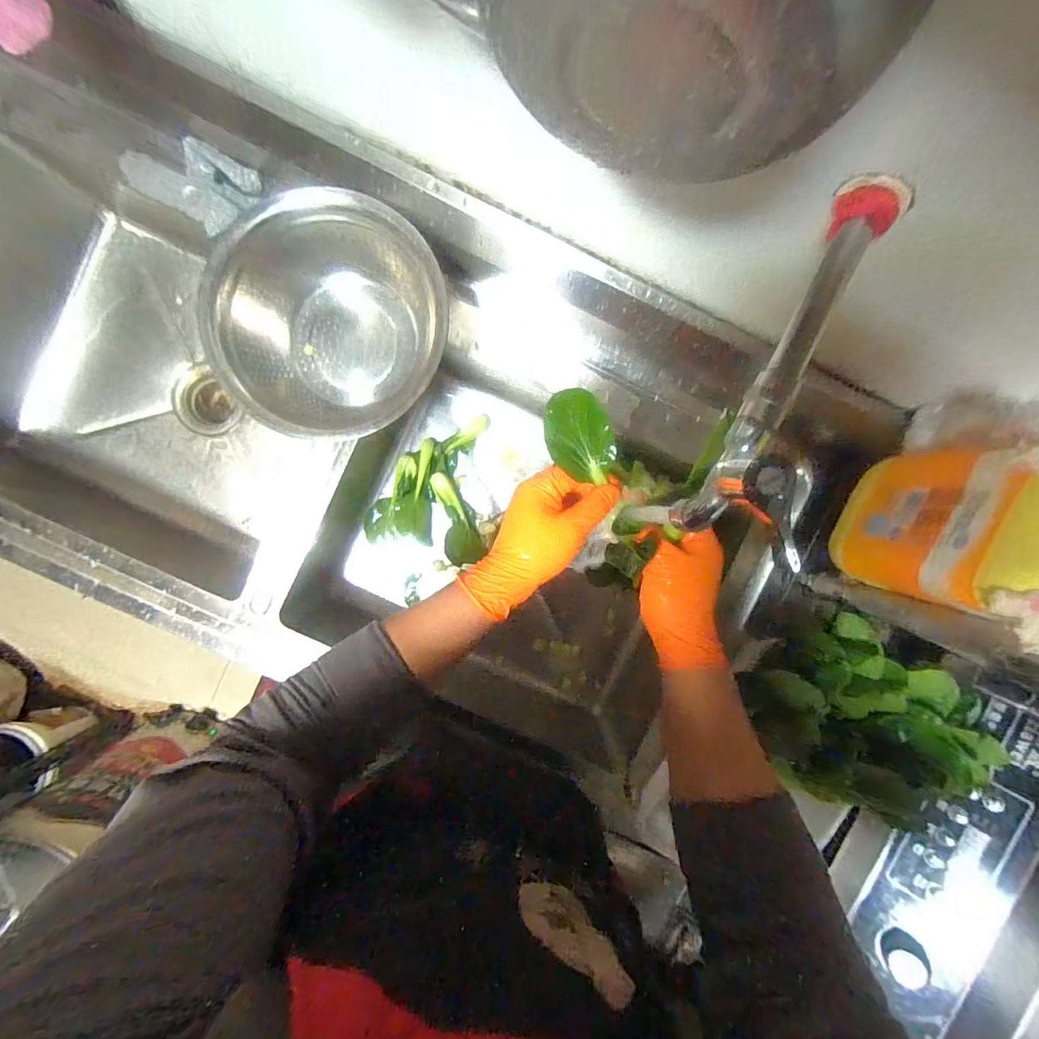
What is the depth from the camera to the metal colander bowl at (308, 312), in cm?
53.1
